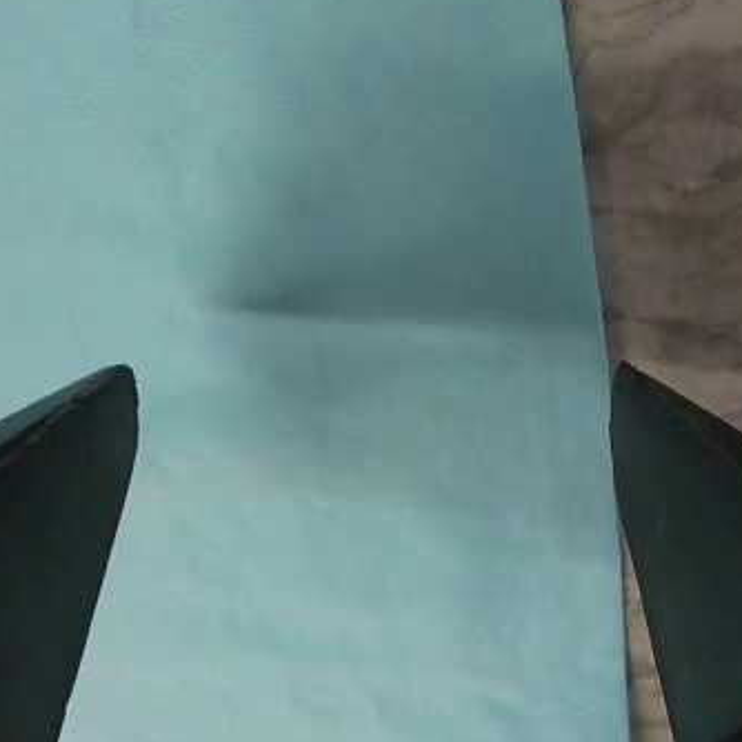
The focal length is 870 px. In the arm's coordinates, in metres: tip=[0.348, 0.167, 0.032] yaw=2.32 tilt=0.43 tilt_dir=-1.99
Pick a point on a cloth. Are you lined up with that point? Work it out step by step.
Cloth: pixel (152, 65)
Where the gripper would land: (392, 335)
Gap right in the image ≈ -0.041 m
Gap up in the image ≈ 0.050 m
Image right, in the arm's axes = (cos(yaw), sin(yaw)) = (cos(2.32), sin(2.32)) = (-0.681, 0.732)
Image up, in the arm's axes = (-sin(yaw), cos(yaw)) = (-0.732, -0.681)
Move = gap right × image right + gap up × image up = -0.041 × (-0.681, 0.732) + 0.050 × (-0.732, -0.681) = (-0.009, -0.064) m
Goal = tip + move = (0.348, 0.167) + (-0.009, -0.064) = (0.339, 0.103) m
Distance to move = √((-0.009)² + (-0.064)²) = 0.065 m
Lined up (within 0.02 m)? 0.065 ≥ 0.02, so no
